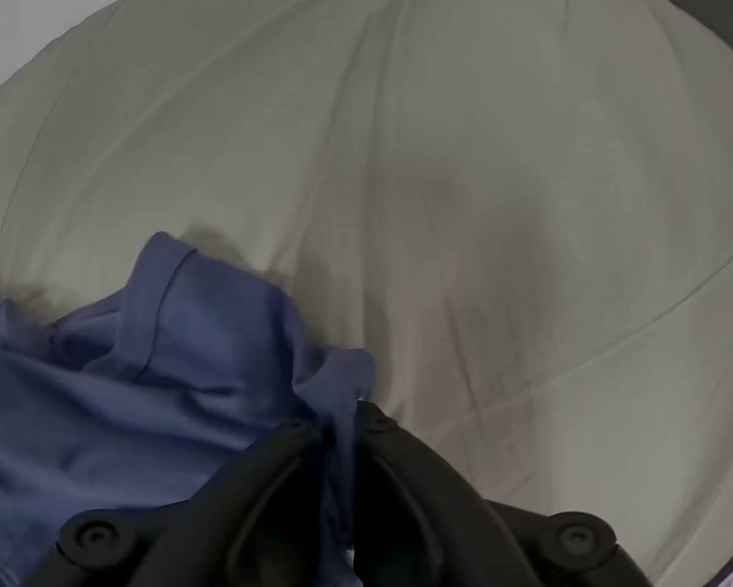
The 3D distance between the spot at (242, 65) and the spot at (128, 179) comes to 4 inches.
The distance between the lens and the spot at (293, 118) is 6 inches.
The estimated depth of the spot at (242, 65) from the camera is 7 inches.
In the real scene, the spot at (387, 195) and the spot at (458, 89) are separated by 3 inches, point to point.
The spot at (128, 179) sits 6 inches from the camera.
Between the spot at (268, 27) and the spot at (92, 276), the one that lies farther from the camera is the spot at (268, 27).
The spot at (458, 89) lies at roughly 6 inches from the camera.
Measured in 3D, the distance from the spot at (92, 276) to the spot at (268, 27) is 8 inches.
